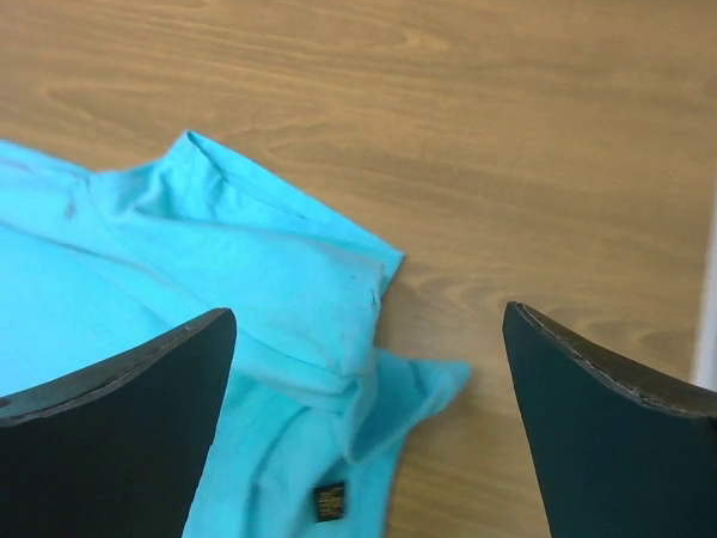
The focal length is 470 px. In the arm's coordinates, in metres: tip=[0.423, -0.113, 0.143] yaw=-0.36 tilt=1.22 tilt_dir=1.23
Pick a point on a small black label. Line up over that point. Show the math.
Small black label: at (328, 497)
Spot straight below the gripper: (388, 359)
Error right in the picture ≈ -0.032 m
Error up in the picture ≈ -0.065 m
Picture right, in the arm's axes = (cos(yaw), sin(yaw)) = (cos(-0.36), sin(-0.36)) = (0.936, -0.352)
Picture up, in the arm's axes = (-sin(yaw), cos(yaw)) = (0.352, 0.936)
Move = error right × picture right + error up × picture up = -0.032 × (0.936, -0.352) + (-0.065) × (0.352, 0.936) = (-0.053, -0.050) m
Target = tip + move = (0.423, -0.113) + (-0.053, -0.050) = (0.370, -0.163) m
Distance to move = √((-0.053)² + (-0.050)²) = 0.073 m
Already lined up (within 0.02 m)? 0.073 ≥ 0.02, so no
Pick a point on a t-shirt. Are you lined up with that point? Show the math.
T-shirt: at (115, 256)
Spot straight below the gripper: (388, 359)
Error right in the picture ≈ -0.154 m
Error up in the picture ≈ 0.060 m
Picture right, in the arm's axes = (cos(yaw), sin(yaw)) = (cos(-0.36), sin(-0.36)) = (0.936, -0.352)
Picture up, in the arm's axes = (-sin(yaw), cos(yaw)) = (0.352, 0.936)
Move = error right × picture right + error up × picture up = -0.154 × (0.936, -0.352) + 0.060 × (0.352, 0.936) = (-0.123, 0.110) m
Target = tip + move = (0.423, -0.113) + (-0.123, 0.110) = (0.300, -0.003) m
Distance to move = √((-0.123)² + 0.110²) = 0.165 m
Lined up (within 0.02 m)? 0.165 ≥ 0.02, so no
